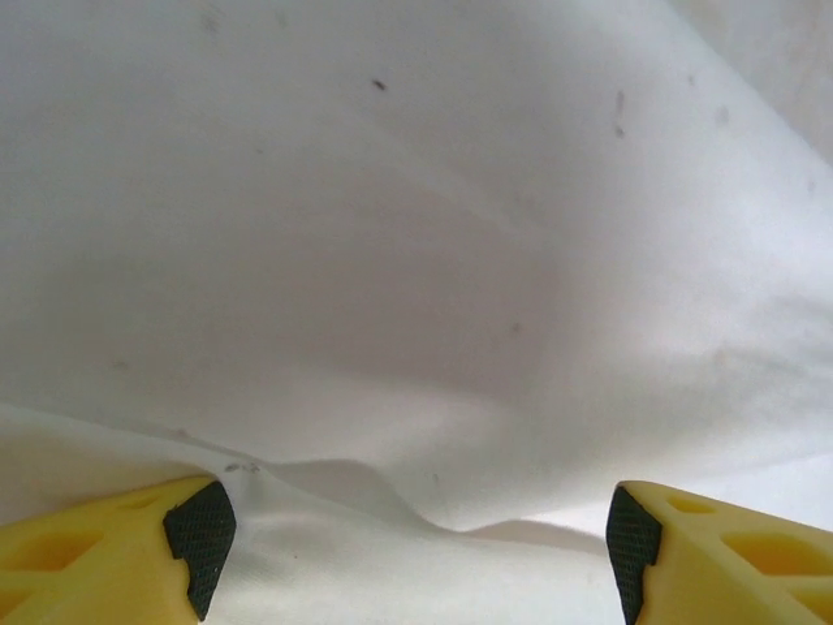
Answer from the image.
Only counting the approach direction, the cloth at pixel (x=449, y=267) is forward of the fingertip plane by 2.3 cm.
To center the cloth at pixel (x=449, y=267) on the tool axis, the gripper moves 0.7 cm to the right and 3.7 cm up.
